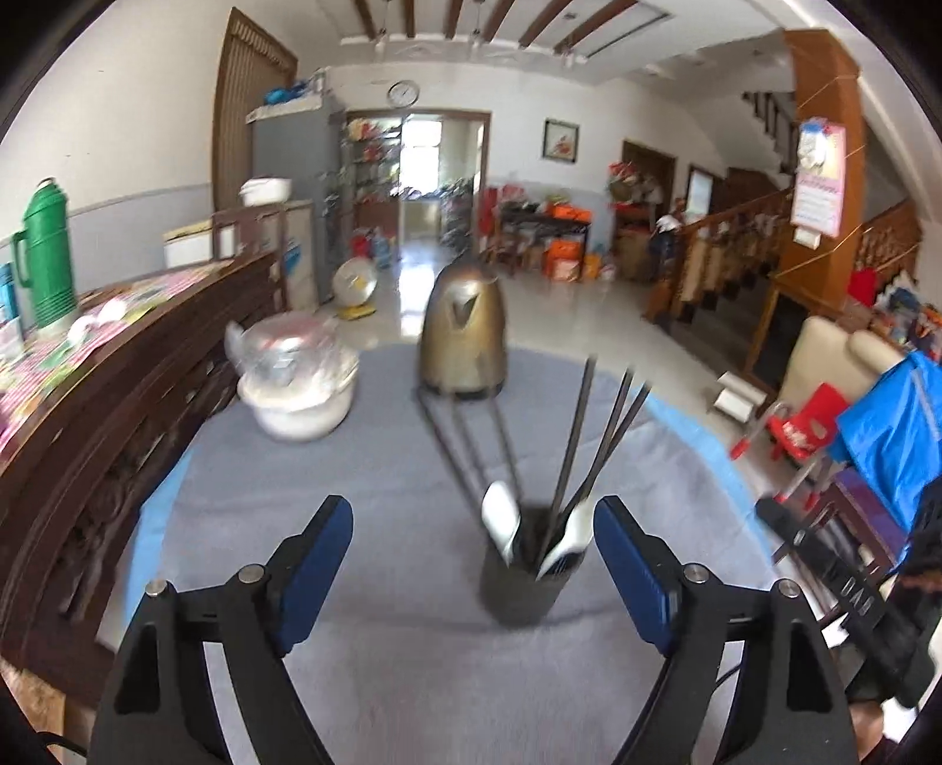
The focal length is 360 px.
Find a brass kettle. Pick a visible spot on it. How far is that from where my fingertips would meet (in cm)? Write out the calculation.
Where the fingertips would meet: at (469, 498), depth: about 13.1 cm
Brass kettle: at (463, 352), depth: about 50.2 cm
Ahead = object depth - fingertip depth = 50.2 - 13.1 = 37.1 cm
Right of the fingertips: about -1.0 cm
Down from the fingertips: about -10.7 cm
Distance = sqrt(ahead^2 + right^2 + down^2) = sqrt(37.1^2 + (-1.0)^2 + (-10.7)^2) = 38.6 cm
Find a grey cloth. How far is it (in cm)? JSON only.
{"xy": [404, 673], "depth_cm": 22.1}
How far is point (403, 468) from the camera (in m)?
0.421
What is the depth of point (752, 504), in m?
0.373
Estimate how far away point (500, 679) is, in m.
0.221
